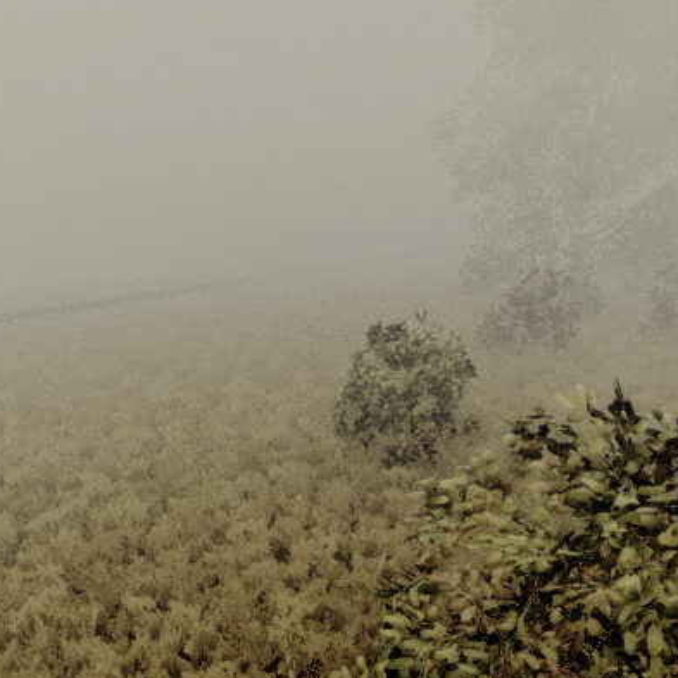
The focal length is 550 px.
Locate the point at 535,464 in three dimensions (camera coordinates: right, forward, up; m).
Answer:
(1.22, 3.59, -0.81)

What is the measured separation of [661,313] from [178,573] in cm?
2110

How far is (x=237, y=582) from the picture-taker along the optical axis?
6363mm

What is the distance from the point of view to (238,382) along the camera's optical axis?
16510 mm

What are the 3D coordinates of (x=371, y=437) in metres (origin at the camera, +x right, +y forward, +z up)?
(0.60, 11.14, -2.03)

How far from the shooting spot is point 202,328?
2546cm

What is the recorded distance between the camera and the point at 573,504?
432cm

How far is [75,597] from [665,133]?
33.1 meters

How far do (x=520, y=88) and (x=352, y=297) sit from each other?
54.2 feet

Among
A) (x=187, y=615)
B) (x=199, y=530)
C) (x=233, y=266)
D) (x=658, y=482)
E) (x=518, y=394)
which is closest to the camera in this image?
(x=658, y=482)

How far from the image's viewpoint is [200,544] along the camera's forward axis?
7.95m

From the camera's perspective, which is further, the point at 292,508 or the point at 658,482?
the point at 292,508

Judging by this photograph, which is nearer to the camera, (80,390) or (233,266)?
(80,390)

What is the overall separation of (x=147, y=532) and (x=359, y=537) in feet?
11.5

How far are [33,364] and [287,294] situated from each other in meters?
22.3

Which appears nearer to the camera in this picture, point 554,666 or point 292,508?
point 554,666

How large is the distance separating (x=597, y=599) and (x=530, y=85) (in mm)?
33462

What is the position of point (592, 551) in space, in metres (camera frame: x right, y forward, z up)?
(1.70, 3.86, -1.46)

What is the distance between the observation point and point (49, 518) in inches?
320

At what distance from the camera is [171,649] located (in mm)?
5937

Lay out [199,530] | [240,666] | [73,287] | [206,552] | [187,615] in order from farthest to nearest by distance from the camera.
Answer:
[73,287], [199,530], [206,552], [187,615], [240,666]
